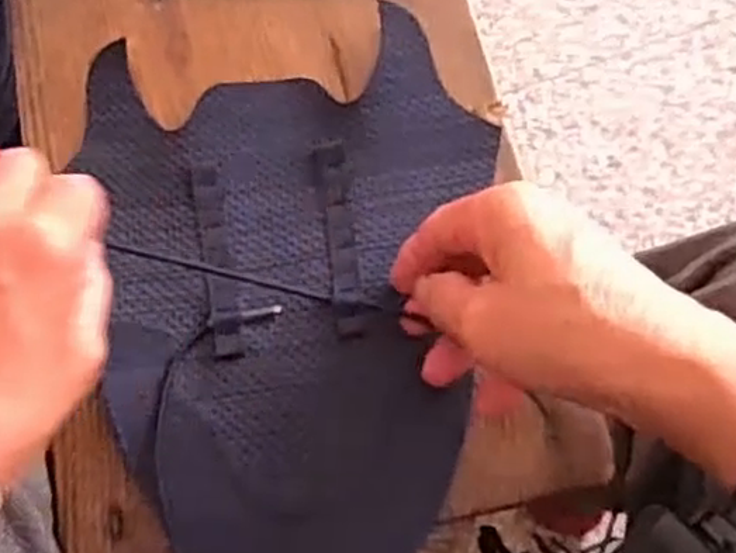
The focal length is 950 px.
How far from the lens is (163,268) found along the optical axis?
1.395 feet

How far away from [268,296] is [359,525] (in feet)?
0.332

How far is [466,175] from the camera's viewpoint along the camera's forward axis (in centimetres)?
43.9

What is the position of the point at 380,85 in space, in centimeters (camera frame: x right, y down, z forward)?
(0.6, -9.1, 44.3)

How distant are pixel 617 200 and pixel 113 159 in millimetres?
552

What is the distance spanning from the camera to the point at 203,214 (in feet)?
1.421

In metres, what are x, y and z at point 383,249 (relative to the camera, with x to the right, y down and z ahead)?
(0.006, -0.013, 0.424)

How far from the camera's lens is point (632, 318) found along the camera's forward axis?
12.00 inches

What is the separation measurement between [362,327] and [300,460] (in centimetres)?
6.0

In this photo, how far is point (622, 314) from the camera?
306 mm

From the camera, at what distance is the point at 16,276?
30.2cm

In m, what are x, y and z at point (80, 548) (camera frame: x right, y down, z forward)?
(-0.118, 0.109, 0.402)

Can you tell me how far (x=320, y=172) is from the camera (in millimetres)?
435

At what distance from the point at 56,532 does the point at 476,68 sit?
27.9 centimetres

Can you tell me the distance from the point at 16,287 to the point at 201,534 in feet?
0.466

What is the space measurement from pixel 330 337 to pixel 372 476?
0.059 metres

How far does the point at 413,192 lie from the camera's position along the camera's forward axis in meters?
0.434

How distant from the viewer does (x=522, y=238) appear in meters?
0.331

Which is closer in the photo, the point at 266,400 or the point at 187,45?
the point at 266,400
